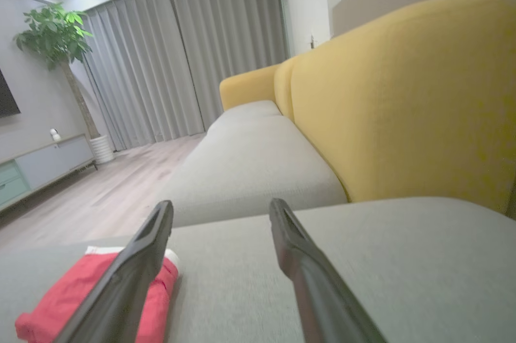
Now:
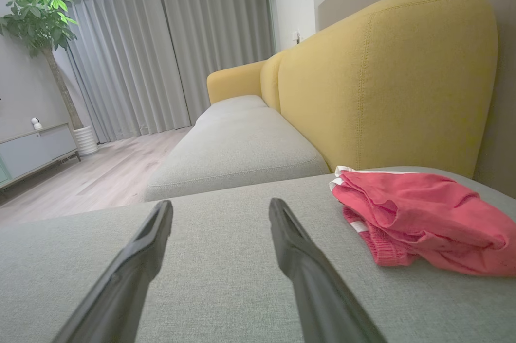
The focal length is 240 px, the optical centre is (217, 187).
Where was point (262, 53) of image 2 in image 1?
[275, 55]
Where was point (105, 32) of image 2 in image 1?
[119, 43]
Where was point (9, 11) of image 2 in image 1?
[28, 27]
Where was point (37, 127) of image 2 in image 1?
[55, 137]
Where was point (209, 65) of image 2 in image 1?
[221, 70]
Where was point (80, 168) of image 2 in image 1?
[96, 177]
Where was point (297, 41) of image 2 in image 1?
[311, 45]
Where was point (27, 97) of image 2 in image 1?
[46, 109]
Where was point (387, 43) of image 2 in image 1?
[407, 60]
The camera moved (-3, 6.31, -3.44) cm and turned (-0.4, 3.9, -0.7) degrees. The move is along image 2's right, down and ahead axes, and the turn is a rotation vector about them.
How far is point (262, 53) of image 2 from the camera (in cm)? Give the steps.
In image 1: (275, 55)
Lens distortion: small
With the camera's turn undone = (275, 55) rotated by (0.4, -3.9, 0.7) degrees = (260, 55)
Disparity in x = 260 - 262 = -2 px, too small to triangulate
Depth by eye ≈ 344.0 cm
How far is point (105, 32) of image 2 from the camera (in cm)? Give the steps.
In image 1: (119, 43)
Lens distortion: small
With the camera's turn undone = (119, 43) rotated by (0.4, -3.9, 0.7) degrees = (101, 35)
Disparity in x = 101 - 105 = -4 px, too small to triangulate
Depth by eye ≈ 346.1 cm
